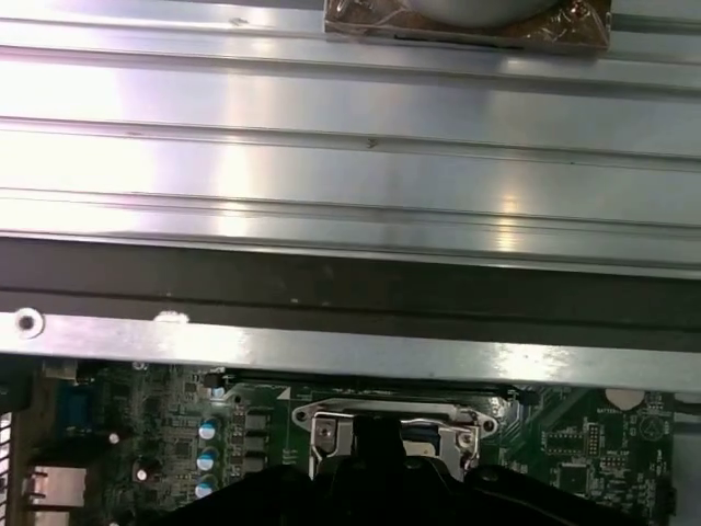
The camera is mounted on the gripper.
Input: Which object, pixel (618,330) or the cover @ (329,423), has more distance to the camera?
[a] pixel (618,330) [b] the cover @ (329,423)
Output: b
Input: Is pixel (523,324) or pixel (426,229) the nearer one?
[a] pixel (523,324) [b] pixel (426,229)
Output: a
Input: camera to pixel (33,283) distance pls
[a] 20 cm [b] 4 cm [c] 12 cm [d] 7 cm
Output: d
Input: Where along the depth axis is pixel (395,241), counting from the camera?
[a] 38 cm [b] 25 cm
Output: b
